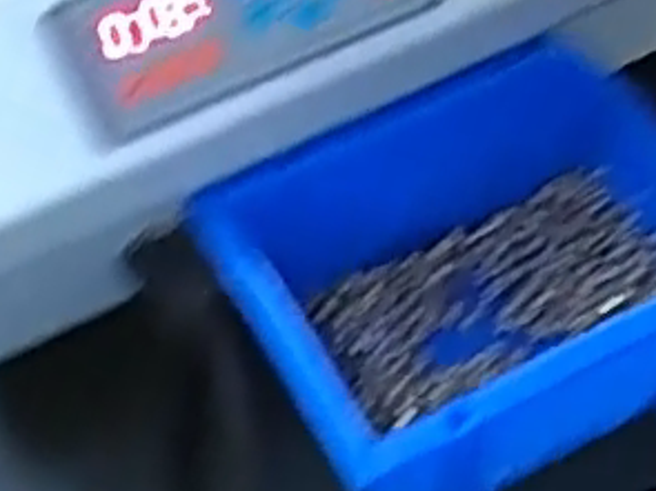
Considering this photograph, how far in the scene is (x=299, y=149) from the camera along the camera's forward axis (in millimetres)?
418

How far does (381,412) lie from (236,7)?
0.145 meters

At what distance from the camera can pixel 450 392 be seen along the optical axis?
0.449 m

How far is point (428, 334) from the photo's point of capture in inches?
18.35

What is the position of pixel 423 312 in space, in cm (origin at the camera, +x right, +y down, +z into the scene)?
(3.5, 2.4, 47.0)

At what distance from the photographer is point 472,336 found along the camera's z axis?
0.465m

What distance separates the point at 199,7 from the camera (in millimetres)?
388

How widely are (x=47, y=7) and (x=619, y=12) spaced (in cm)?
19.4

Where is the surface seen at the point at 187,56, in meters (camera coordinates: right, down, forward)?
(-0.041, -0.055, 0.388)

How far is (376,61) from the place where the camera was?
40.2 centimetres

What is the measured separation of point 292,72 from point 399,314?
113mm

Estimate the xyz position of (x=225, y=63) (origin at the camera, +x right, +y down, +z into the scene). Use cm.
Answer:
(-3.0, -5.4, 39.1)

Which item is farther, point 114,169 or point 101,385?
point 101,385

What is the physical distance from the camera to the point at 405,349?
464mm

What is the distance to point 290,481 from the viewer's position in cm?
43.1

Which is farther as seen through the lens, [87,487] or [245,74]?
[87,487]

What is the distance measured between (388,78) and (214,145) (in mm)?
60

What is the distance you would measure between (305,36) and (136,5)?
50 mm

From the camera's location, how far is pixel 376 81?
16.19 inches

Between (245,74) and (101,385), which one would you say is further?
(101,385)

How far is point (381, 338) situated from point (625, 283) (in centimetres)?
9.1
